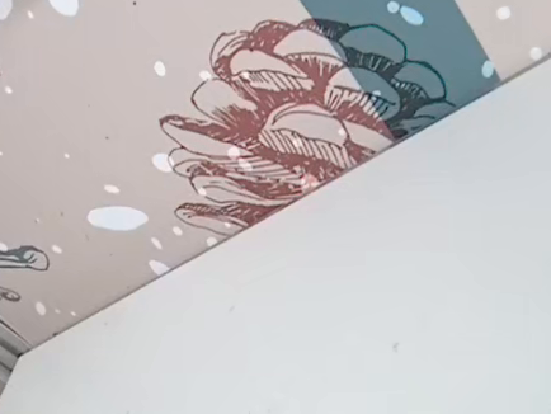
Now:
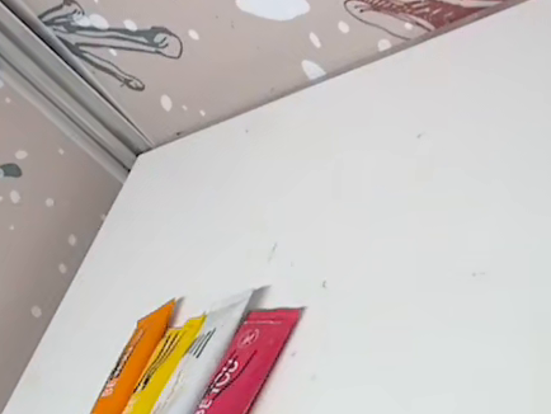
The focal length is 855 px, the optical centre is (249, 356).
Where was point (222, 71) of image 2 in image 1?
[84, 277]
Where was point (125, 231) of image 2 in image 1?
out of view
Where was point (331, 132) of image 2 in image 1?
[169, 316]
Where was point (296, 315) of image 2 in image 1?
out of view
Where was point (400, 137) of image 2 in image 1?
[218, 312]
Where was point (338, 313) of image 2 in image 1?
out of view
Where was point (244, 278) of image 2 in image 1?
out of view
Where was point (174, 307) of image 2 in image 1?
out of view
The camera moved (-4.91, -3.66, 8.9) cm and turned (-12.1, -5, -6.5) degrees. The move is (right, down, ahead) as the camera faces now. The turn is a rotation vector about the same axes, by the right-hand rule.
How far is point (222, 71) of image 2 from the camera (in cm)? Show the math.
In image 1: (84, 277)
Lens distortion: small, but non-square pixels can throw off triangulation
Estimated depth ≈ 74.0 cm
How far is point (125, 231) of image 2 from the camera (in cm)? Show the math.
In image 1: out of view, so can't triangulate
Estimated depth ≈ 74.7 cm
